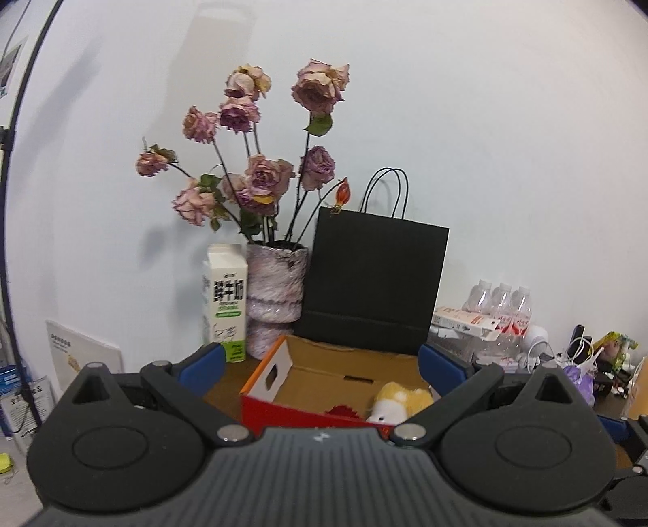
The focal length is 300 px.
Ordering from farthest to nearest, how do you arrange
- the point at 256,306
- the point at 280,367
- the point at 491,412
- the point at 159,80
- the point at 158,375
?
the point at 159,80, the point at 256,306, the point at 280,367, the point at 158,375, the point at 491,412

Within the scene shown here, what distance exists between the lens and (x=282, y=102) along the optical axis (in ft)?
2.041

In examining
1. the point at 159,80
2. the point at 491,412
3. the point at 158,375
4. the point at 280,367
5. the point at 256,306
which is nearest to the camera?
the point at 491,412

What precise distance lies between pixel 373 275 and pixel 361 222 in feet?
0.336

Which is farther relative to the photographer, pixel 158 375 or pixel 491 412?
pixel 158 375

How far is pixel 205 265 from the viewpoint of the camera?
55.0 cm

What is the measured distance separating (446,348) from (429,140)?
0.466 metres

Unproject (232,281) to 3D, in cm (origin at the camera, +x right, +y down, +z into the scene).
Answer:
(-16.6, 2.1, 54.4)

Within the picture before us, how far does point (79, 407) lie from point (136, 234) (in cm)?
79.2

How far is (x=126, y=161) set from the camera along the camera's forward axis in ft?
2.183

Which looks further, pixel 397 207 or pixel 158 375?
pixel 397 207

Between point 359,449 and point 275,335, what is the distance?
1.853 ft

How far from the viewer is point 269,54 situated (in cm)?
59.9

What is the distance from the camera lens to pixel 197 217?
45.1 cm

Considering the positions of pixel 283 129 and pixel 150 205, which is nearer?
pixel 283 129

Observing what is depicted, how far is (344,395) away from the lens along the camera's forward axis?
527 mm

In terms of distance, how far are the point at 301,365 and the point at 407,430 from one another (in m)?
0.559

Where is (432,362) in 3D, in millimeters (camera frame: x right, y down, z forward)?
(48, 40, 121)

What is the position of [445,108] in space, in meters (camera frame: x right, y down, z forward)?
(0.291, -0.382, 0.599)

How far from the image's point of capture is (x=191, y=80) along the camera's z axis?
619 mm

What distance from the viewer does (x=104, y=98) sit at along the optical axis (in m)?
0.631

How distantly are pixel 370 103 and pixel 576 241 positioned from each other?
680mm

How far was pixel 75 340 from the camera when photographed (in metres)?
0.768
